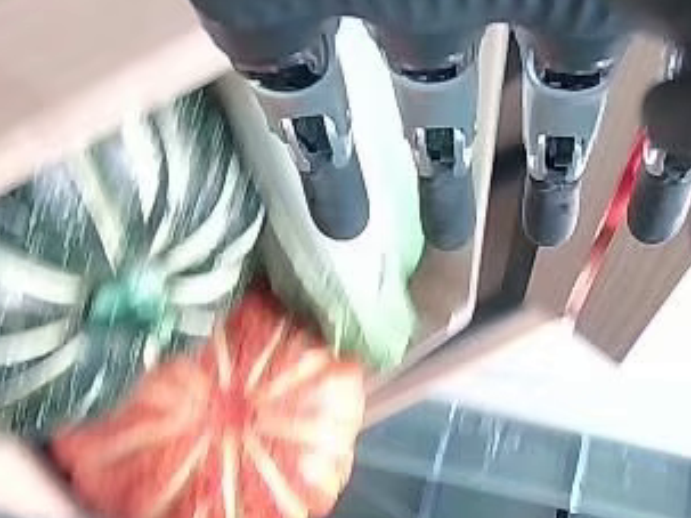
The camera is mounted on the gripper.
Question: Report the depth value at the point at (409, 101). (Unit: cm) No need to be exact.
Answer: roughly 14 cm

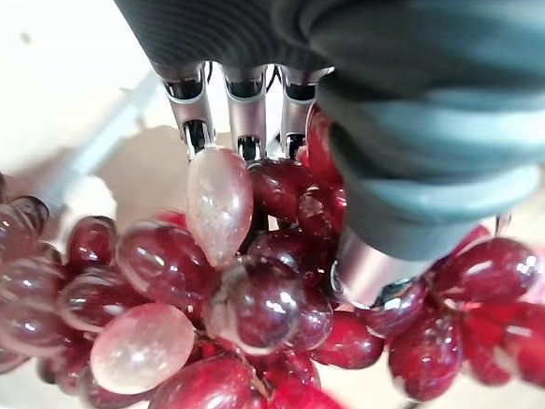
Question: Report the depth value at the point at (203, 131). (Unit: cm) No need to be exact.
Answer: roughly 13 cm

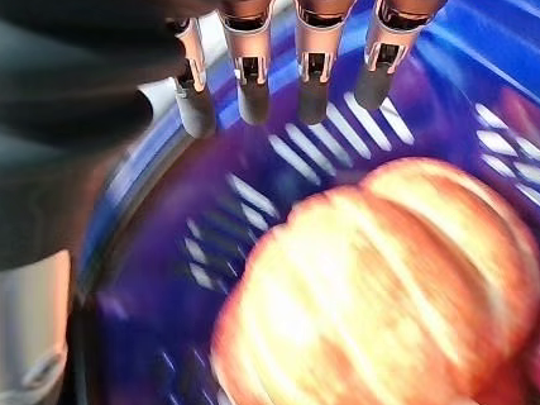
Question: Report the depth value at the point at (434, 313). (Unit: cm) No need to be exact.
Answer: roughly 17 cm

